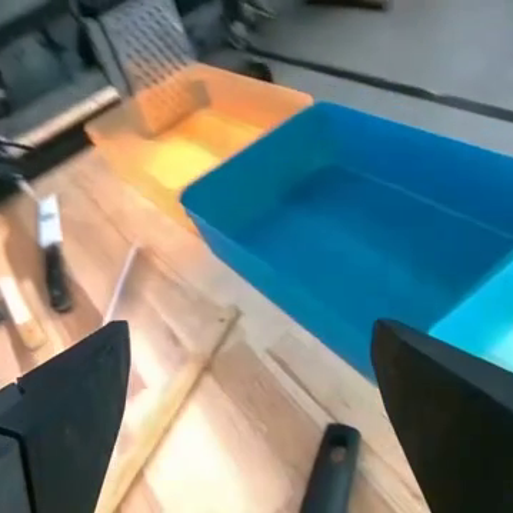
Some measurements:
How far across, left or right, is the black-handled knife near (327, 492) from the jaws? Right: 2.0 inches.
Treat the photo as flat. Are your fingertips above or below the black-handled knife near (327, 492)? Above.
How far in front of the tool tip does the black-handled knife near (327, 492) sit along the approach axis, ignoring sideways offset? Approximately 3.9 inches.
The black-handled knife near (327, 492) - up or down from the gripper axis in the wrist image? Down.
